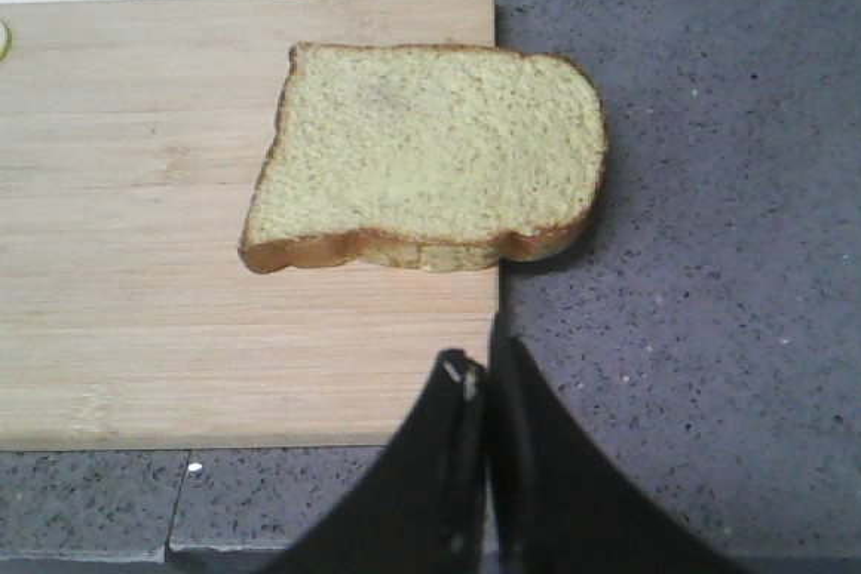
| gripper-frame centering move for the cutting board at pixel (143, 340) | Left by 12.7 cm, then down by 7.5 cm |
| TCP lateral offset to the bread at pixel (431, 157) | Left by 2.1 cm |
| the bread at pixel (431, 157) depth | 30.0 cm |
